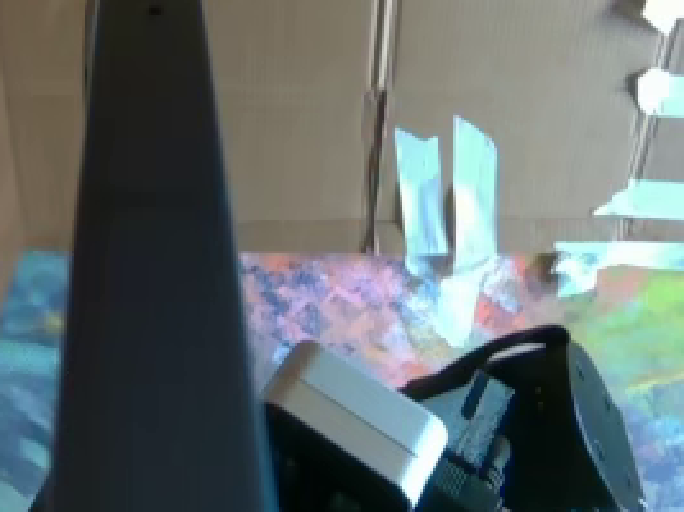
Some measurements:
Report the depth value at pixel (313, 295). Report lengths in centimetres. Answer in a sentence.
From the lens, pixel (313, 295) is about 111.6 cm away.
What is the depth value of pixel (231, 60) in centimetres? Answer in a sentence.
Looking through the camera, pixel (231, 60) is about 92.3 cm away.
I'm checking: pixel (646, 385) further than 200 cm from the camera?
No
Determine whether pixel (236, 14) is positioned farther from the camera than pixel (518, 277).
No
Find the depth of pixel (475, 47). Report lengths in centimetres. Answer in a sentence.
Relative to the camera, pixel (475, 47) sits at a depth of 95.9 cm.
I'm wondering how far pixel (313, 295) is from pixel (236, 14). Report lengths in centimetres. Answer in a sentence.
The real-world distance between pixel (236, 14) and pixel (313, 295) is approximately 39.1 cm.
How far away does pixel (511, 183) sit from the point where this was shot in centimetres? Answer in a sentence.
From where the picture was taken, pixel (511, 183) is about 105.0 cm away.
